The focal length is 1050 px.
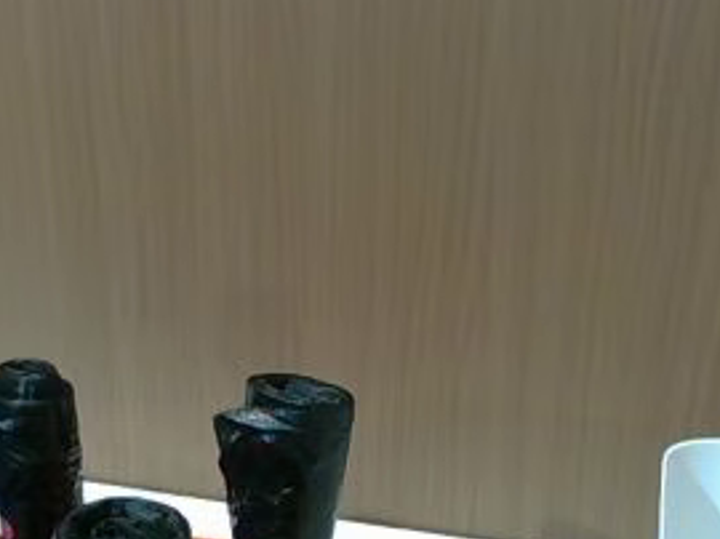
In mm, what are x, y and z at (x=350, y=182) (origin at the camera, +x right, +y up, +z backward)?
(-6, 47, -596)

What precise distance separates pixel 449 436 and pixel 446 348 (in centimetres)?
5.5

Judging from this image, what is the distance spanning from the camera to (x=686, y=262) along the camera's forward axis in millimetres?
565

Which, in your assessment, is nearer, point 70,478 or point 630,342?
point 70,478

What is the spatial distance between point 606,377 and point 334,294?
0.160 m

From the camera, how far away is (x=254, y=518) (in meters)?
0.424

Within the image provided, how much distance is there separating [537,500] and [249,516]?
25.0 centimetres

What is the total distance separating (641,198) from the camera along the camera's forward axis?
561mm

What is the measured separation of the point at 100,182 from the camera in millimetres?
632

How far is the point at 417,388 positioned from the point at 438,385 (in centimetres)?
1.3

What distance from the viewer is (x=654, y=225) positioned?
0.563 metres

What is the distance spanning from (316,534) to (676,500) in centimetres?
17.9

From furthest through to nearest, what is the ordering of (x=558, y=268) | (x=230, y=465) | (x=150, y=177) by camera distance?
(x=150, y=177), (x=558, y=268), (x=230, y=465)

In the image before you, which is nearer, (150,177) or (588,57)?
(588,57)

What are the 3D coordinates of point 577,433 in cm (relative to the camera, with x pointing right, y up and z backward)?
(12.3, -9.4, -60.5)

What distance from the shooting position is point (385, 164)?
0.588m

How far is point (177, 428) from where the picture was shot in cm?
66.8

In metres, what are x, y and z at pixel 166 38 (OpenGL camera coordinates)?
(-0.110, 0.129, -0.598)

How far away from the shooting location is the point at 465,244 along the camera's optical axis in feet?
1.935

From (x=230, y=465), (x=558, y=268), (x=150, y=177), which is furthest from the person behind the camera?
(x=150, y=177)

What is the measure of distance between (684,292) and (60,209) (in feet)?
1.204

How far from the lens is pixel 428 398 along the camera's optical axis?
0.620 metres
